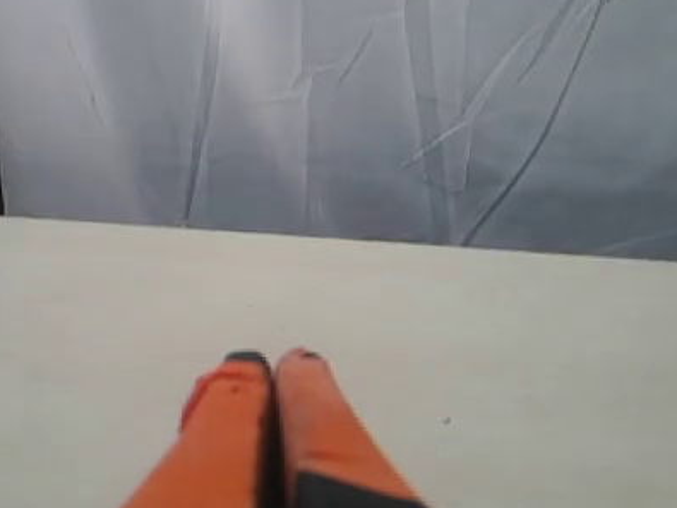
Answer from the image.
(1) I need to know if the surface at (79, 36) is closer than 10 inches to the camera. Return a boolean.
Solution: false
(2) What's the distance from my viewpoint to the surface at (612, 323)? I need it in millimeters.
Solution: 614 millimeters
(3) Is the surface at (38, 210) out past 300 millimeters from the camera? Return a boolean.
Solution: true
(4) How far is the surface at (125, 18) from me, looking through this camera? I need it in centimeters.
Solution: 72.9 centimeters
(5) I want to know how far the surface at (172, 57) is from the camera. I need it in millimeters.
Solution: 749 millimeters
